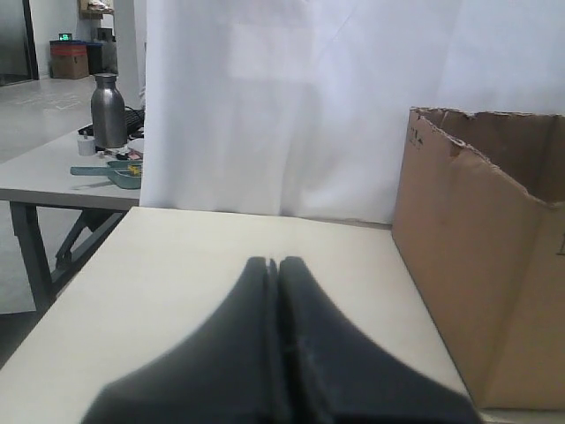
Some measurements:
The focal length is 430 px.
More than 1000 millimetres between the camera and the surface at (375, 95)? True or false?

False

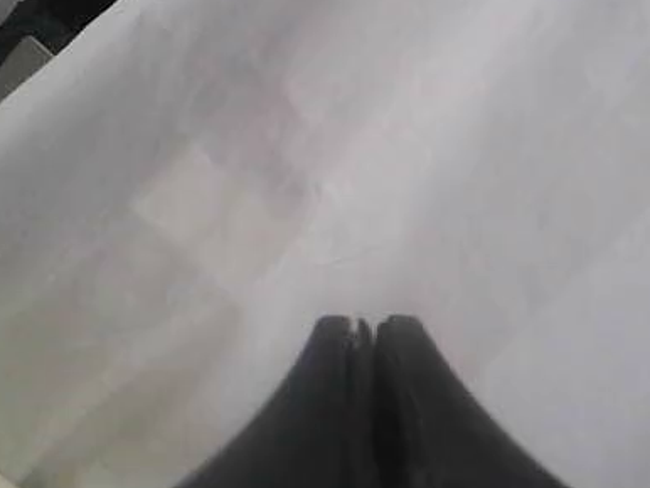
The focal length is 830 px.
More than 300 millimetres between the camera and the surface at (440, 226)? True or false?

True

